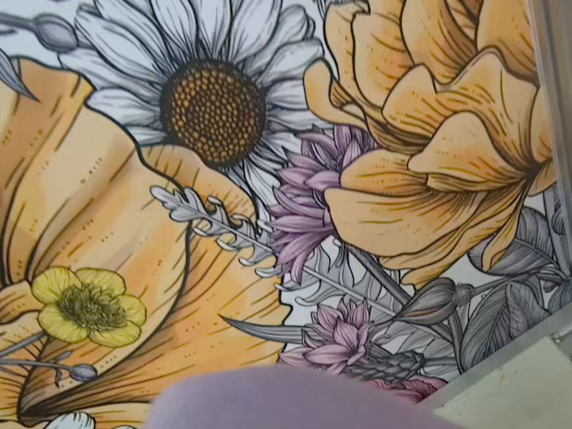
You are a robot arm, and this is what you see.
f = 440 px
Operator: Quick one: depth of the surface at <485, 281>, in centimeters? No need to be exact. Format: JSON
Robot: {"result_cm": 36}
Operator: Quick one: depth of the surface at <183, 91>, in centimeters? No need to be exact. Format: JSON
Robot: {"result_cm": 27}
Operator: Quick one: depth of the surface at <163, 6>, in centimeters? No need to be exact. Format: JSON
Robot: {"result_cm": 26}
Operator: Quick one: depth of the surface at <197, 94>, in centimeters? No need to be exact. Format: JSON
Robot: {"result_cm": 27}
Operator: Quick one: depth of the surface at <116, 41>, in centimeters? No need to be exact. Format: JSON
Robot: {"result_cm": 26}
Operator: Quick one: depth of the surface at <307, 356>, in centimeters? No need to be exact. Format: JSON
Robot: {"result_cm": 36}
